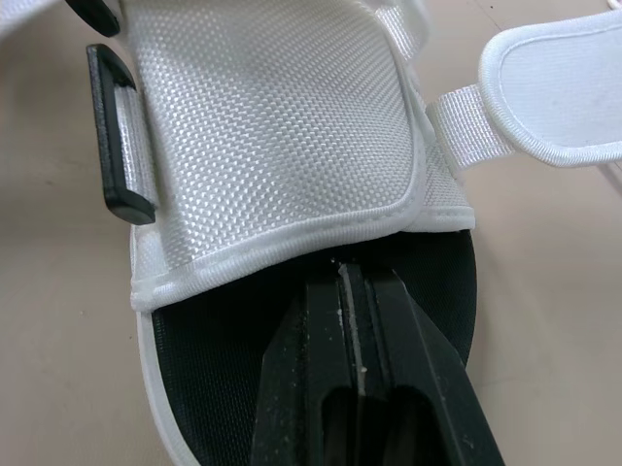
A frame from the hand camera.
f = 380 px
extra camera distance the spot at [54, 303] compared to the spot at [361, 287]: 1.1 inches.
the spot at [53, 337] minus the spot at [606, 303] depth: -2.4 inches.
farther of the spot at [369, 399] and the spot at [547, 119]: The spot at [547, 119].
